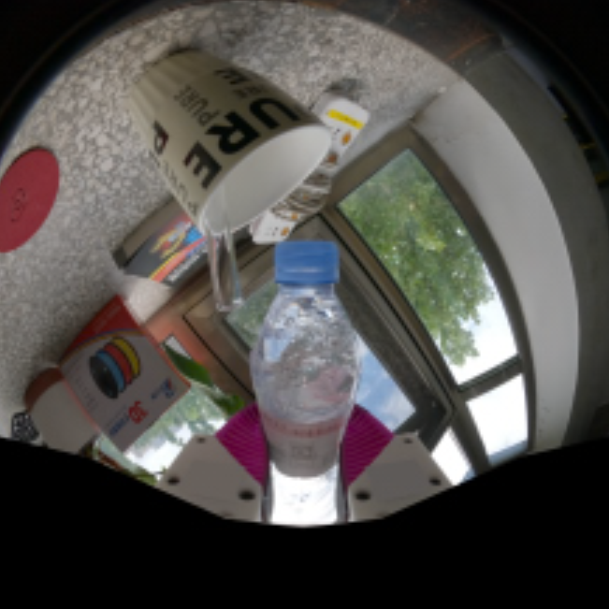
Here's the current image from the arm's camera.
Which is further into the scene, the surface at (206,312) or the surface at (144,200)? The farther one is the surface at (206,312).
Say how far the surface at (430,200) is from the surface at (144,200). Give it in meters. The distance is about 0.836 m.
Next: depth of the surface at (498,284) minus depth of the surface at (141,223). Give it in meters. The surface at (498,284) is farther by 0.479 m.
